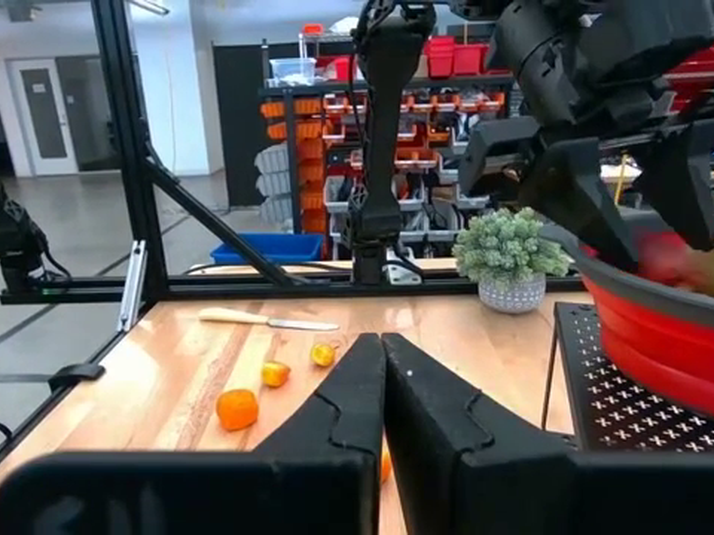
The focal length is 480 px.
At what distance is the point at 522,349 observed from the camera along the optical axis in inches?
24.22

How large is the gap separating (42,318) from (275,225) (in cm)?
151.0

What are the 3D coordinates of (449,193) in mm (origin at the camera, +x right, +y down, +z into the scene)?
(449, -359, 2374)

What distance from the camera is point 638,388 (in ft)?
0.971

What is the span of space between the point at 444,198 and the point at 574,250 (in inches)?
84.42

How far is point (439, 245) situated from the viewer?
243.3 centimetres

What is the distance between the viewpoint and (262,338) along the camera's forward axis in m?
0.662

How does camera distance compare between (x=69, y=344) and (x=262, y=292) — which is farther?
(x=69, y=344)

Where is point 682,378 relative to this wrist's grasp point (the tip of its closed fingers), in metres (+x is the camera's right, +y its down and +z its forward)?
(0.164, 0.039, 0.148)

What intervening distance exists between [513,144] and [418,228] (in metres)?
2.130

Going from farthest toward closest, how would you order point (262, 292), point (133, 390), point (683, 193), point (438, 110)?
1. point (438, 110)
2. point (262, 292)
3. point (133, 390)
4. point (683, 193)

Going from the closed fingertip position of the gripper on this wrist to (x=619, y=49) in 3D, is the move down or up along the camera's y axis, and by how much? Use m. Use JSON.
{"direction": "up", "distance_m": 0.138}

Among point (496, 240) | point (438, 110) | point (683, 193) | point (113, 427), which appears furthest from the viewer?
point (438, 110)

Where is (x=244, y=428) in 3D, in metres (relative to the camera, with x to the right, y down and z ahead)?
(-0.114, 0.163, 0.478)

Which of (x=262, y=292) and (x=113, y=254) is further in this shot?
(x=113, y=254)

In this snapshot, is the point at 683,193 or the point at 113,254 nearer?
the point at 683,193

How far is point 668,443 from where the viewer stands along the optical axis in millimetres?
252

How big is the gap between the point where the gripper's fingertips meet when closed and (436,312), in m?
0.628

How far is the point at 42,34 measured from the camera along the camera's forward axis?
4601mm

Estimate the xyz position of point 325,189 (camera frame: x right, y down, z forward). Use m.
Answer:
(-0.173, -0.413, 2.547)

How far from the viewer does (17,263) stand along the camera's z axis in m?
0.775

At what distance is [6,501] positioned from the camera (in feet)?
0.112

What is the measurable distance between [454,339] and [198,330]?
364 mm

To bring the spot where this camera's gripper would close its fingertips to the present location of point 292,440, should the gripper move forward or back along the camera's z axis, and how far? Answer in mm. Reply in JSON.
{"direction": "back", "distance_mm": 50}

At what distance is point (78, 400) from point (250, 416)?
0.216 m

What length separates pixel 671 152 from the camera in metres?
0.303

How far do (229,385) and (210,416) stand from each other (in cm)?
5.8
